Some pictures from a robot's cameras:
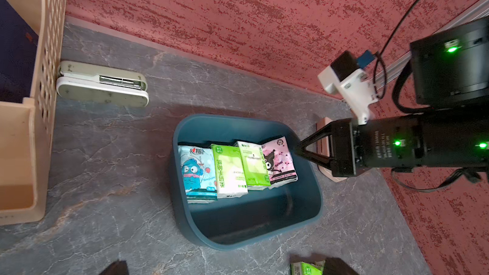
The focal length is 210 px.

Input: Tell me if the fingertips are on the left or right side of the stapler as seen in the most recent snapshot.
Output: right
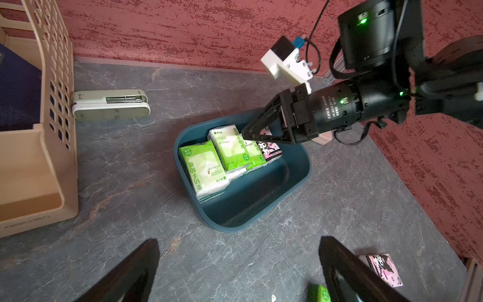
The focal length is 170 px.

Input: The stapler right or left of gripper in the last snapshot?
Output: left
